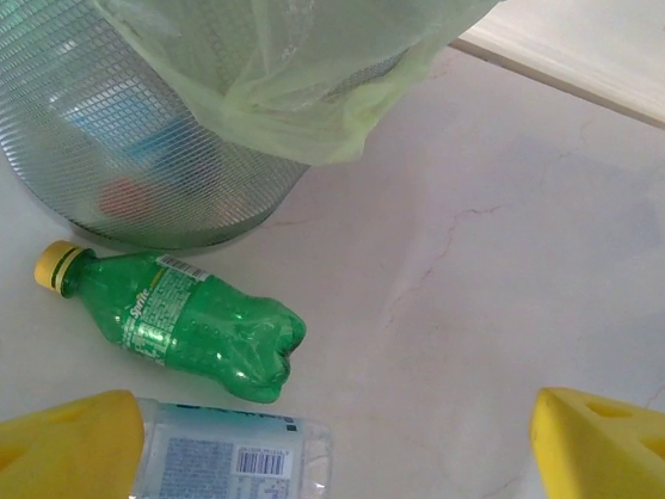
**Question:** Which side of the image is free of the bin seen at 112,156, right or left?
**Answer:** right

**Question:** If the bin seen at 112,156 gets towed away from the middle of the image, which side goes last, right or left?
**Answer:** right

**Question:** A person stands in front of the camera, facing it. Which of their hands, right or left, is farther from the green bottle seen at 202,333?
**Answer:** left

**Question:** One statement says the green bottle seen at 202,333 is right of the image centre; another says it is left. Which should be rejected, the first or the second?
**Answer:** the first

